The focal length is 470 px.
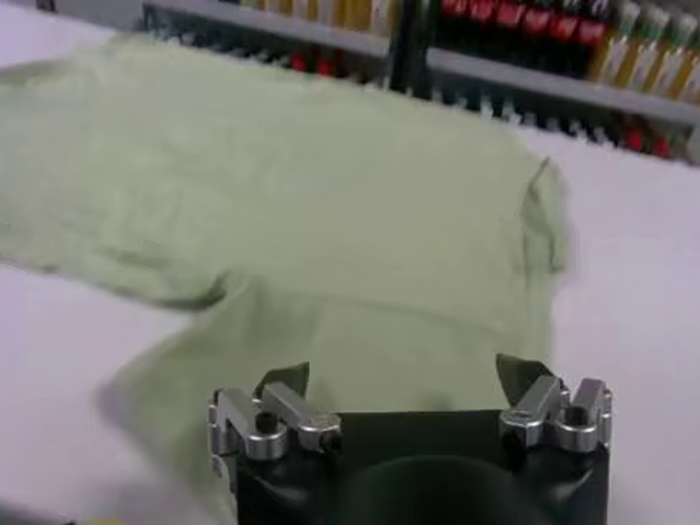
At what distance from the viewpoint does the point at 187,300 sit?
34.0 centimetres

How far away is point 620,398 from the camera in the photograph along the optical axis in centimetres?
31.3

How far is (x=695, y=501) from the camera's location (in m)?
0.26

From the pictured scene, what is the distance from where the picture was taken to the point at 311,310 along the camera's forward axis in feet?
1.13

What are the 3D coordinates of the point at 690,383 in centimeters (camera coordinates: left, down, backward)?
(-25.8, 9.1, -33.1)

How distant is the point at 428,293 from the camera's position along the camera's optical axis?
36.8cm

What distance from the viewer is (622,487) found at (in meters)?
0.26

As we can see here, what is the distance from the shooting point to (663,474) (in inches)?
10.59

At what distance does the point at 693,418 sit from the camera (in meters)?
0.30

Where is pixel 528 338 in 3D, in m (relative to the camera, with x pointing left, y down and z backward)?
(-0.136, 0.058, -0.347)

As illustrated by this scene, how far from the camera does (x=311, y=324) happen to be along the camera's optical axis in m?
0.34

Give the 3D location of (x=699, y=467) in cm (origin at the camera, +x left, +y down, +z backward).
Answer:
(-22.0, 12.9, -27.5)
